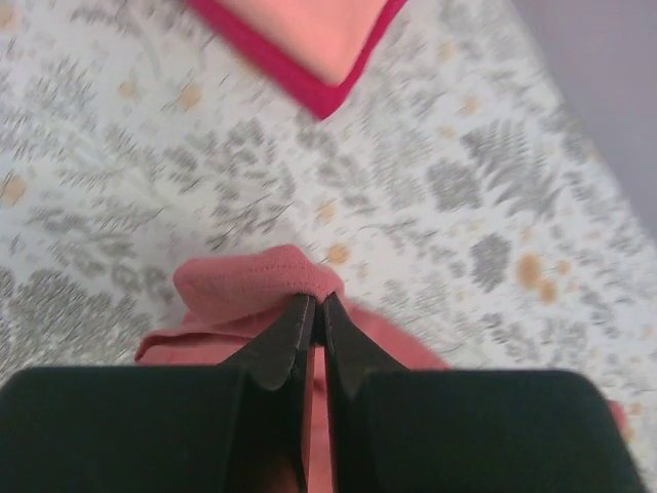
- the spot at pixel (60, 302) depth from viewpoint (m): 0.27
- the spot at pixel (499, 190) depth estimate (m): 0.42
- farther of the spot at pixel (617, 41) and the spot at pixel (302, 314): spot at pixel (617, 41)
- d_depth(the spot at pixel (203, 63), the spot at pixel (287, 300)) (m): 0.15
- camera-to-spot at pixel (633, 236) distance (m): 0.52
